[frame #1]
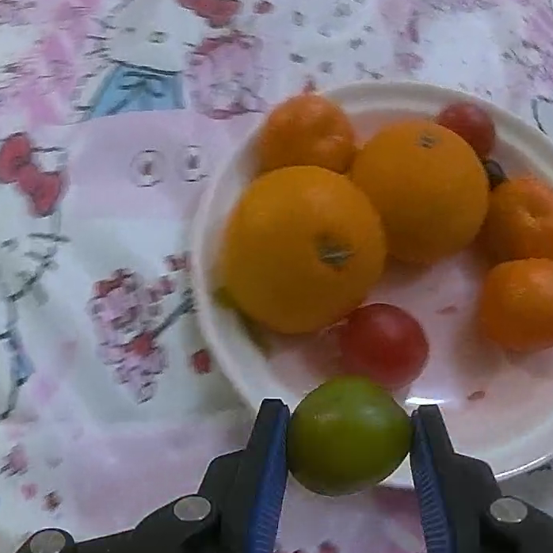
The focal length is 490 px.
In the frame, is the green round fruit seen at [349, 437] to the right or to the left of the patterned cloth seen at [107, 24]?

right

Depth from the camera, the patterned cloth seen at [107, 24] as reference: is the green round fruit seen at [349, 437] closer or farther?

closer

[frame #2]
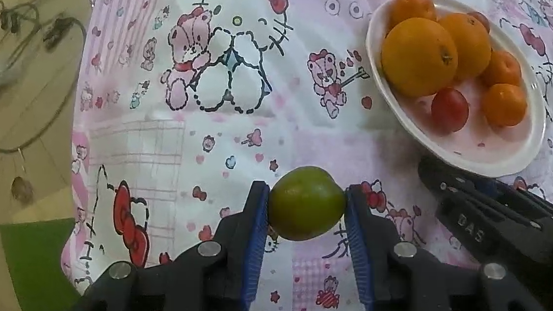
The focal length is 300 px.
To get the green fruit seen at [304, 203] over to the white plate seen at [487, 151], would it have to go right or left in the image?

right

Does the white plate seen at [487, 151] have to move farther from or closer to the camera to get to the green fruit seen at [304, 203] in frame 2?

closer

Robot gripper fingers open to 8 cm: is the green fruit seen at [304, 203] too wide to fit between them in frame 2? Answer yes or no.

No.

